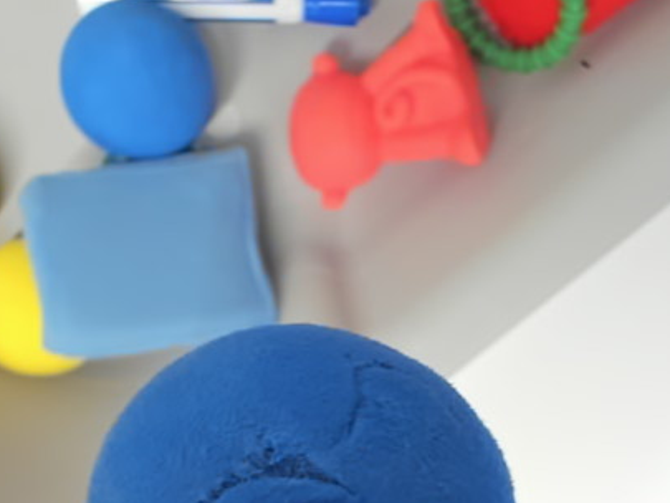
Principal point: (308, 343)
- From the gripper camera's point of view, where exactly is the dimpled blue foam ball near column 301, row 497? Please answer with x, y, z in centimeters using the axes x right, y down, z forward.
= (-0.1, 1.7, 9.5)
